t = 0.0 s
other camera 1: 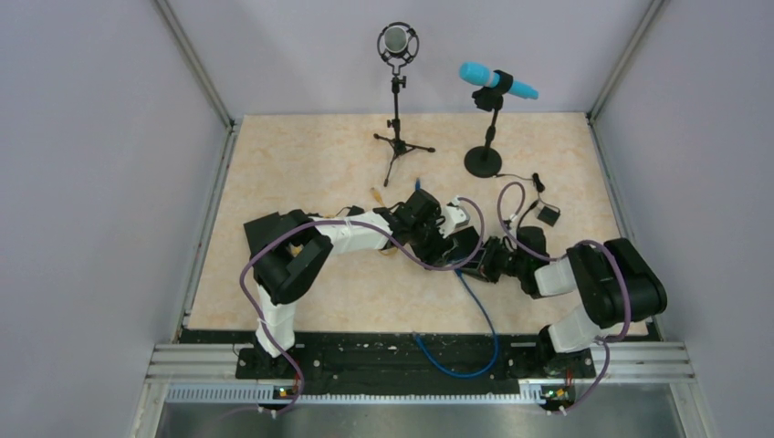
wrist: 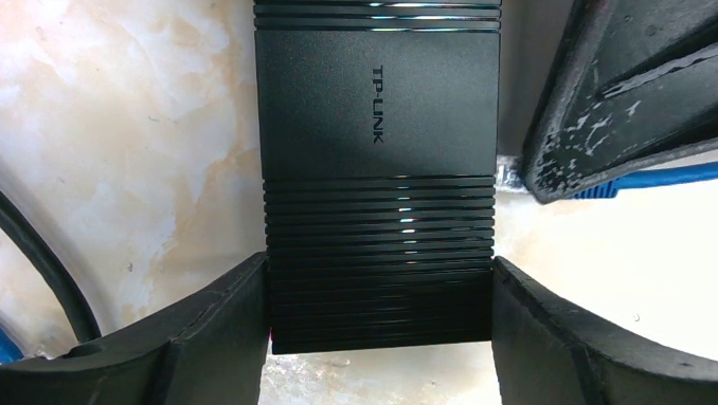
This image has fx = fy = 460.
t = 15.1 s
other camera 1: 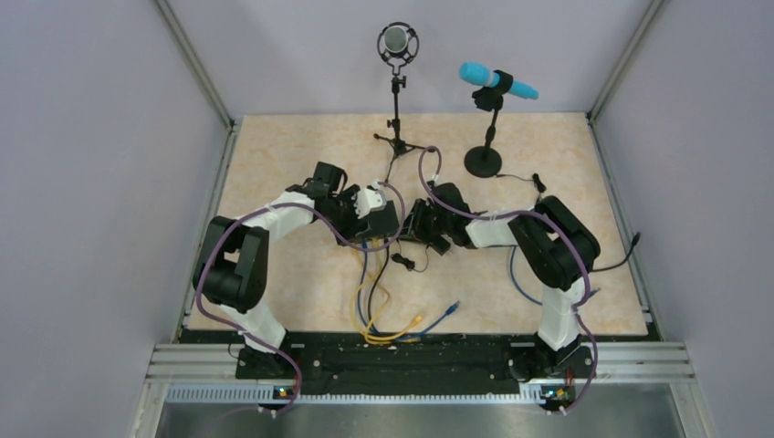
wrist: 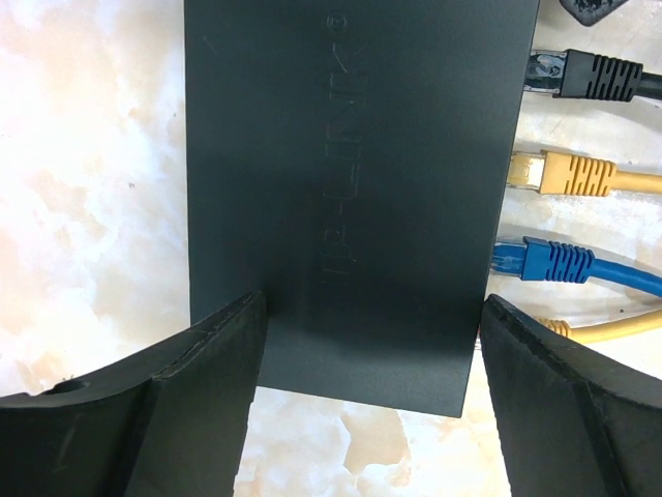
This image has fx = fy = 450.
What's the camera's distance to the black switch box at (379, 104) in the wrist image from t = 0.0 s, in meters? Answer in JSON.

{"value_m": 0.122}

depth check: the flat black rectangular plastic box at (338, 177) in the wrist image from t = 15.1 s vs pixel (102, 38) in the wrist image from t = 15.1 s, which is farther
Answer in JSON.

{"value": "pixel (102, 38) in the wrist image from t = 15.1 s"}

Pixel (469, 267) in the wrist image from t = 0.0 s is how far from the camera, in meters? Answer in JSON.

{"value_m": 0.131}

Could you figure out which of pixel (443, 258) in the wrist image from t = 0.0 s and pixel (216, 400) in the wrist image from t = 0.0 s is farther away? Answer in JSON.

{"value": "pixel (443, 258) in the wrist image from t = 0.0 s"}

